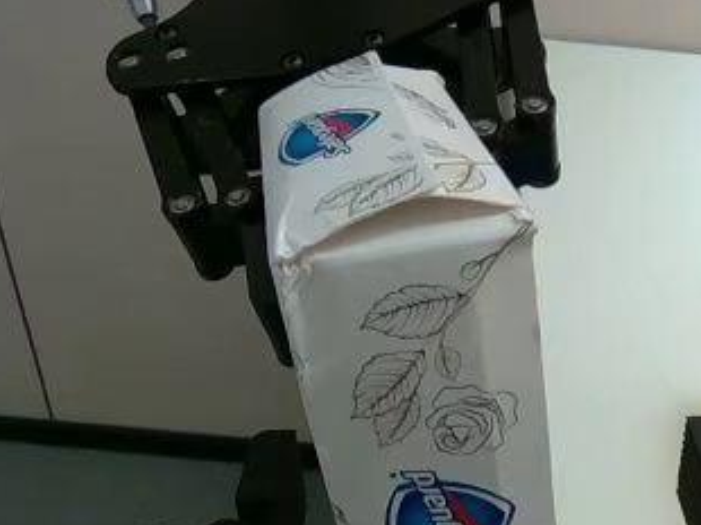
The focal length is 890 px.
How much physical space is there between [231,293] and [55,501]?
1.364ft

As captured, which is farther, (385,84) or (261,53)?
(261,53)

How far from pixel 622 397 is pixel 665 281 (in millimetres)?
120

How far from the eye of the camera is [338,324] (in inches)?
4.44

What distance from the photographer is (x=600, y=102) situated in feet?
2.597

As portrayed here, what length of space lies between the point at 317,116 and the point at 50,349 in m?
1.156

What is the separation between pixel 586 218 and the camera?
2.089ft

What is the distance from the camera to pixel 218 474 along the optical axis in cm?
126.7

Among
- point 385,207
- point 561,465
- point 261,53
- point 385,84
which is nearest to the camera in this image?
point 385,207

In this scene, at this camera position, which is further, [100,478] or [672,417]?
[100,478]

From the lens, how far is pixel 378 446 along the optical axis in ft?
0.399

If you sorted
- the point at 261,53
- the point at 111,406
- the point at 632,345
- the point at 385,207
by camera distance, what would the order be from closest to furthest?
the point at 385,207 → the point at 261,53 → the point at 632,345 → the point at 111,406

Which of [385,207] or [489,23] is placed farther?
[489,23]

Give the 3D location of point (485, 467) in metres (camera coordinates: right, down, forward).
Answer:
(0.019, 0.029, 0.123)

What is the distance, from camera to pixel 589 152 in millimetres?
717

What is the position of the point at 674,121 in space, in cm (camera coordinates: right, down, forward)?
(28.2, -12.3, 75.7)

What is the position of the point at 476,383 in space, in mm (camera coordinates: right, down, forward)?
(17, 16, 116)

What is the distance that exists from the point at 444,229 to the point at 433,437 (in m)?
0.031

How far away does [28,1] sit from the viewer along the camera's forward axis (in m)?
0.931

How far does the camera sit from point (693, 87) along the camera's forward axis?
2.665 feet

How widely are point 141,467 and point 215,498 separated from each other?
0.132 metres

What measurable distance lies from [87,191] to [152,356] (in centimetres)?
25.2

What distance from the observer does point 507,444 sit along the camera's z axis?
122 mm
